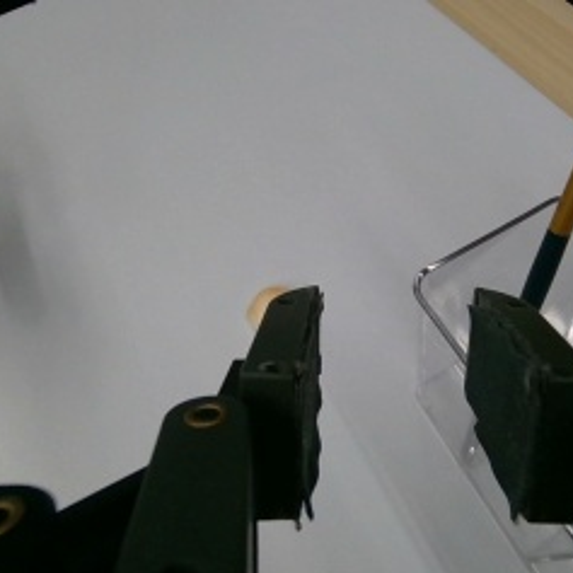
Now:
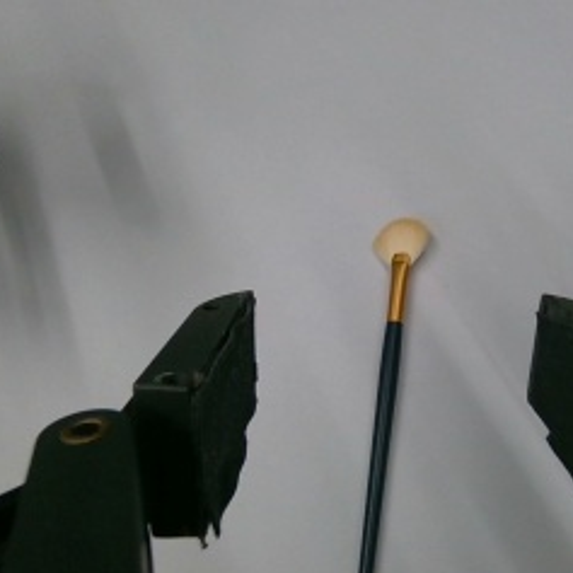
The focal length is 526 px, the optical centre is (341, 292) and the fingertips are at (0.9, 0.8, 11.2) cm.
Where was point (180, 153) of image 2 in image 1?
[73, 242]
